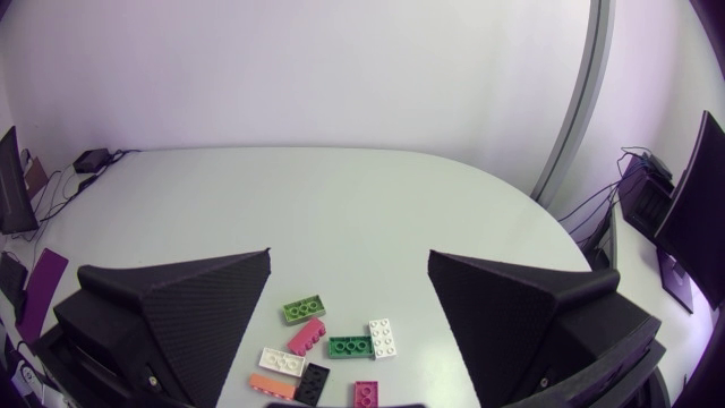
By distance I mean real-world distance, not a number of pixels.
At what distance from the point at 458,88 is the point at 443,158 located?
22.0 cm

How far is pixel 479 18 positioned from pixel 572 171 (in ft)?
2.657

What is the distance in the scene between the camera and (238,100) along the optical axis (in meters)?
0.693

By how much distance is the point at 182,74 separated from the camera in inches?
24.39

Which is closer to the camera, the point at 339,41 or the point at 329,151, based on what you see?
the point at 339,41

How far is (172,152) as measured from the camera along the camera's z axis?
771 millimetres

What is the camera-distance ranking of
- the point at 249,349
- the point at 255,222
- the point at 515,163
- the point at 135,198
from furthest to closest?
the point at 515,163, the point at 135,198, the point at 255,222, the point at 249,349

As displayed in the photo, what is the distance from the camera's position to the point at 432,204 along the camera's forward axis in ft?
1.970

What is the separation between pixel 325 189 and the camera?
2.075ft

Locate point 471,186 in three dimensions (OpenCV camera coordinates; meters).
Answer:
(0.328, -0.012, 0.661)

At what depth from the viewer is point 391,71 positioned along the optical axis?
643mm

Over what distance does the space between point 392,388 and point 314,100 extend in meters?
0.701

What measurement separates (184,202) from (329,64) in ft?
1.749

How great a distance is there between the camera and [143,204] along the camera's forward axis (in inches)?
21.97

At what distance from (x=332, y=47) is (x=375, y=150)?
0.335m

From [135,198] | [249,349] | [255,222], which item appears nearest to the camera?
[249,349]

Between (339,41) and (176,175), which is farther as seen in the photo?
(176,175)

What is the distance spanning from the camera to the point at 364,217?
1.849ft

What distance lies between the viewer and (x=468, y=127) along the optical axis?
29.12 inches

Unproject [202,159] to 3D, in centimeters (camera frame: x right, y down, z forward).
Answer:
(-49.2, -10.4, 73.7)

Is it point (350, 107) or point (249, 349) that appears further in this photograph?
point (350, 107)

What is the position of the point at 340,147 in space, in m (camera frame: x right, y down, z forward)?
(-0.039, -0.134, 0.796)

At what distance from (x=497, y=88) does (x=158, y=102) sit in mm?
1117
